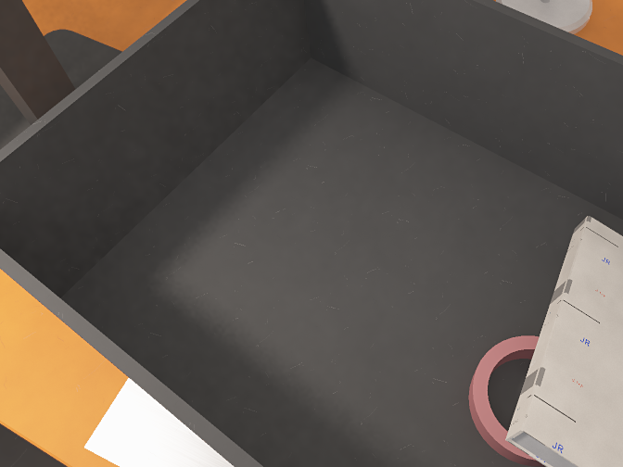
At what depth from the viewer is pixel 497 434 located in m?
0.461

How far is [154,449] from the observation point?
20.01 inches

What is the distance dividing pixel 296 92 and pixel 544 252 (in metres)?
0.321

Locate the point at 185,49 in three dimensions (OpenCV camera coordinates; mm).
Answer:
(-110, -162, 544)

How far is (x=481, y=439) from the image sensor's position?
483mm

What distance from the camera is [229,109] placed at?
64.1 centimetres

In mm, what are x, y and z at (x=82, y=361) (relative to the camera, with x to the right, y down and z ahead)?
(-202, 114, 554)

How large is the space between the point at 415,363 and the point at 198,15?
0.354m

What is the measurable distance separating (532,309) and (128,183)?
0.385 meters

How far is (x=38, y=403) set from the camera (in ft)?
1.766

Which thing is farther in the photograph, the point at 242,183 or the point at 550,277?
the point at 242,183

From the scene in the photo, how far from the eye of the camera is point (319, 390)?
516 mm

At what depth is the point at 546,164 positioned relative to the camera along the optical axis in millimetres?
584

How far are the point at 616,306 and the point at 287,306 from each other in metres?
0.275

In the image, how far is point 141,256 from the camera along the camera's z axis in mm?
599

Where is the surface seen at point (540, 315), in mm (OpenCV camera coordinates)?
(203, 73, 530)

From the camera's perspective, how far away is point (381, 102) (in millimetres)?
671

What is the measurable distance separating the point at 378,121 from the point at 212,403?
336mm

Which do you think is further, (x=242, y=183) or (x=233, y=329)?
(x=242, y=183)

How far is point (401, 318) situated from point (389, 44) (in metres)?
0.272
